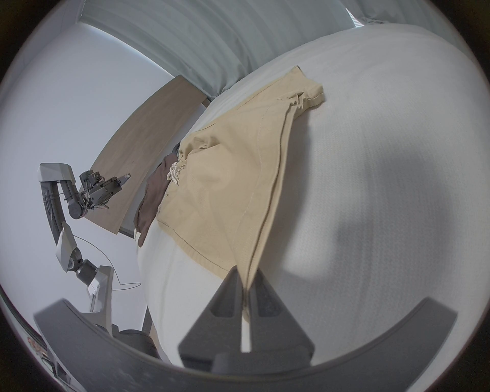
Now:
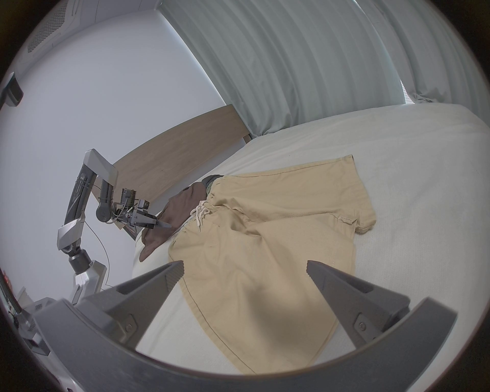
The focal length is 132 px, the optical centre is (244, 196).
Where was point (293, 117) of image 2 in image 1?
[246, 66]
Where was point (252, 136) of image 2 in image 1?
[210, 99]
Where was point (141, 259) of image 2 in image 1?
[140, 245]
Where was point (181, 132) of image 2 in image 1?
[138, 119]
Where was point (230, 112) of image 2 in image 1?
[181, 82]
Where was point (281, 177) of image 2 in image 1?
[238, 109]
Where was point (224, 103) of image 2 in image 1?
[172, 76]
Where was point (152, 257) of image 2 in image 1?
[148, 236]
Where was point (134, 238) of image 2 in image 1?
[132, 236]
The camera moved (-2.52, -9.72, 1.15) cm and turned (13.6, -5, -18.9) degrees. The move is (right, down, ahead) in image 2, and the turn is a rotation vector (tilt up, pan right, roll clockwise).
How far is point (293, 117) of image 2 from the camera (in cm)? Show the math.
In image 1: (246, 66)
Lens distortion: too large to triangulate
Depth ≈ 101.8 cm
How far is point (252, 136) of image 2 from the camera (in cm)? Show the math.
In image 1: (210, 99)
Lens distortion: too large to triangulate
Depth ≈ 141.2 cm
